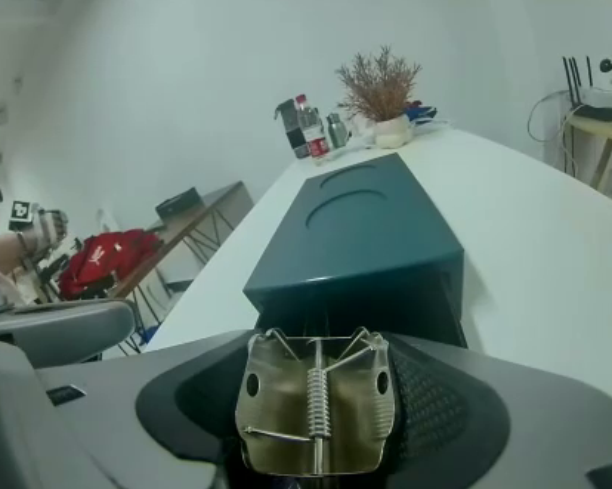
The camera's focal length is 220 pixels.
Input: From the camera, how far is the container seen at (361, 231)? Tell me briefly.
Output: Somewhere near 174 millimeters.
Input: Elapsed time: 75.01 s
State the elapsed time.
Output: 75.01 s
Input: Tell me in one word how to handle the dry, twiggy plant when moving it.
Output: Gently
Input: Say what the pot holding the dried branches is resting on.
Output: The pot is resting on the white table.
Input: Find the distance between the spot at (507, 232) and the camera. Answer in a sentence.
Output: I'd say 193 millimeters.
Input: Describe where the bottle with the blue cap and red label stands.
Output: The bottle with the red label has a red cap, not a blue one, and it stands near the far end of the white table.
